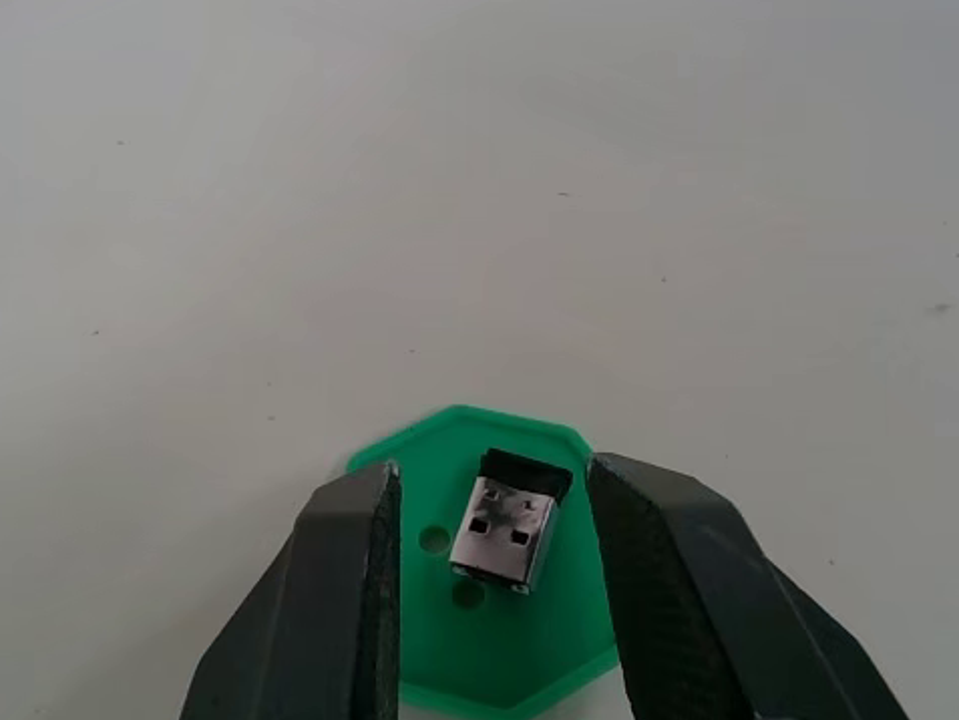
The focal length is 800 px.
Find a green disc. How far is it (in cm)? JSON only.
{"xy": [493, 654], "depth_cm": 11.1}
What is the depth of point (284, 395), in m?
0.149
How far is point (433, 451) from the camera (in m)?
0.130
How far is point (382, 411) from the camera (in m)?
0.145
